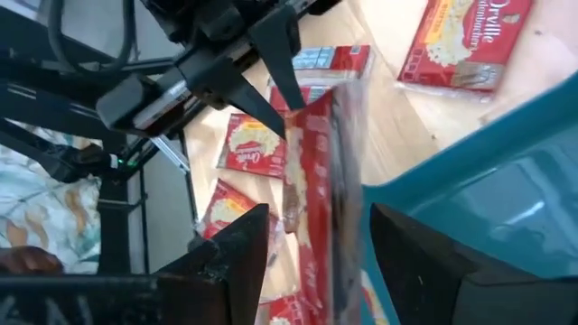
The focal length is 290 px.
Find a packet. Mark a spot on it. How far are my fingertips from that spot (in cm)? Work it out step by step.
Where the fingertips would meet: at (318, 214), depth ≈ 10.9 cm
Packet: at (468, 31), depth ≈ 31.4 cm
Ahead = object depth − fingertip depth = 31.4 − 10.9 = 20.5 cm
Right of the fingertips ≈ 18.3 cm
Down from the fingertips ≈ -16.3 cm
Total distance = √(ahead² + right² + down²) = √(20.5² + 18.3² + (-16.3)²) = 32.0 cm
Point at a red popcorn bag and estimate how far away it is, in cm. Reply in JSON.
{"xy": [251, 153], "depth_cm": 48.1}
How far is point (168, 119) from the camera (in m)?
0.210
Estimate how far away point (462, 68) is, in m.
0.310
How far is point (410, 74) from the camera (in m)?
0.344
